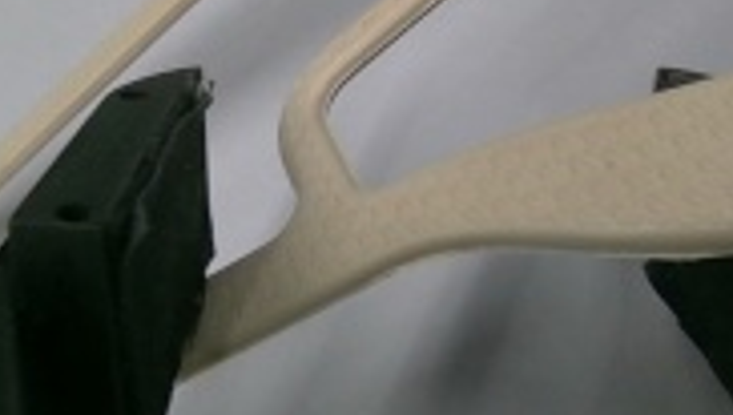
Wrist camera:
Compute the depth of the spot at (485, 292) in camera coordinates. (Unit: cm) 12 centimetres
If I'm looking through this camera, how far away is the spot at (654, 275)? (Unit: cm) 11 centimetres
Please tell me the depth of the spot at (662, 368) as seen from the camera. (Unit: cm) 11 centimetres
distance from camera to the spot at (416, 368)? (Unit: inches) 5 inches
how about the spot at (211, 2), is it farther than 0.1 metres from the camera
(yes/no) Yes
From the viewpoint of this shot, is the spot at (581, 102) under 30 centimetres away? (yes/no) Yes
